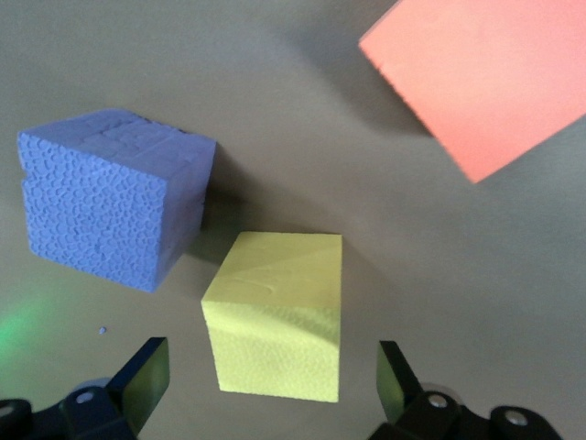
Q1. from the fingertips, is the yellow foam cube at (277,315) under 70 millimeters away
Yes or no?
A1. yes

